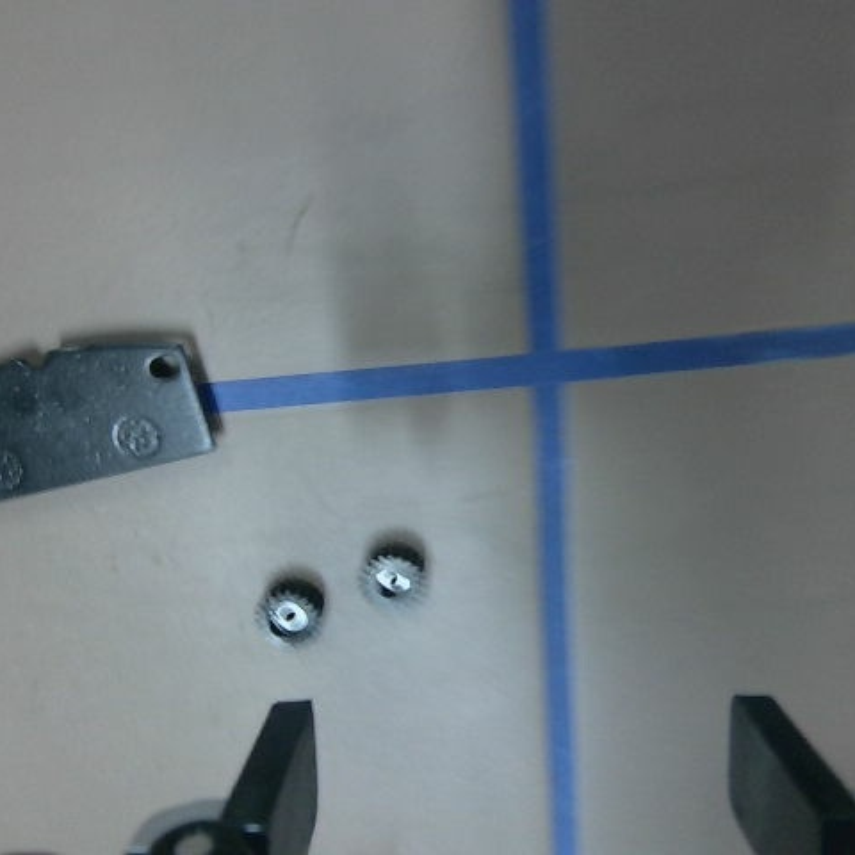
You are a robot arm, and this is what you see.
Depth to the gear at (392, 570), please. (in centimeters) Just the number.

27.1

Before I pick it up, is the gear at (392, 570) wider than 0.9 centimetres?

yes

